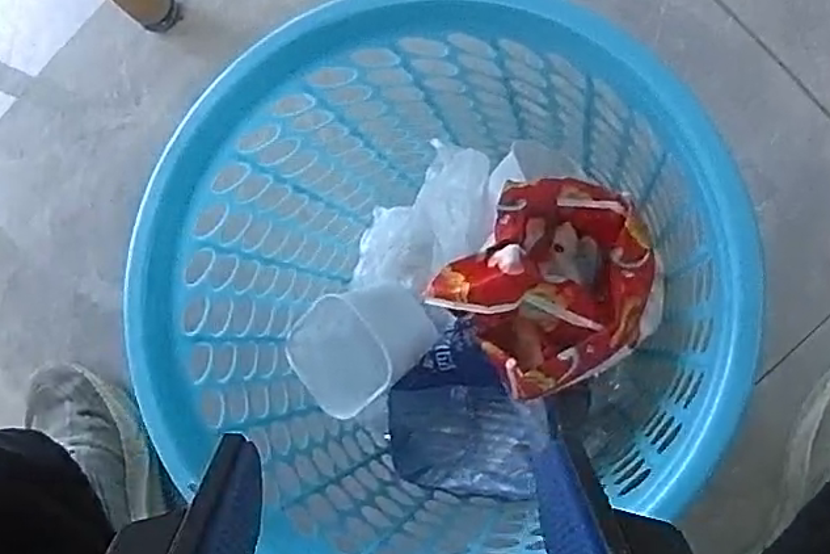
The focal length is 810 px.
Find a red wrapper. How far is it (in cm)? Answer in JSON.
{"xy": [560, 289], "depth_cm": 36.8}
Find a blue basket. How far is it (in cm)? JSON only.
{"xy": [320, 124], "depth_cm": 39.9}
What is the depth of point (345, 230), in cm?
49.8
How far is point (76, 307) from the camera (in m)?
0.647
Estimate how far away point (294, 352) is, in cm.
44.4
